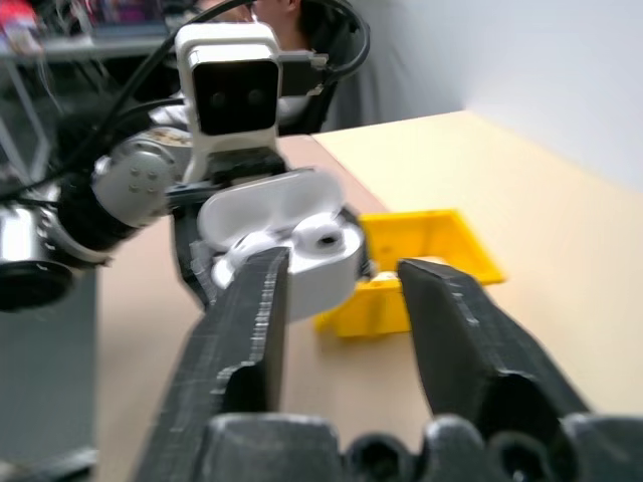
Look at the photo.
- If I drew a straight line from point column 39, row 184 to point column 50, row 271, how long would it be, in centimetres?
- 6.5 centimetres
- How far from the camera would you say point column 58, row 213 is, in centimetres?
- 28.2 centimetres
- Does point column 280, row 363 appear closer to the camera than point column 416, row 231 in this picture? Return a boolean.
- True
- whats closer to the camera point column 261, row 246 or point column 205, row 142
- Point column 261, row 246
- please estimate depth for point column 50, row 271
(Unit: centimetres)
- 29.6 centimetres
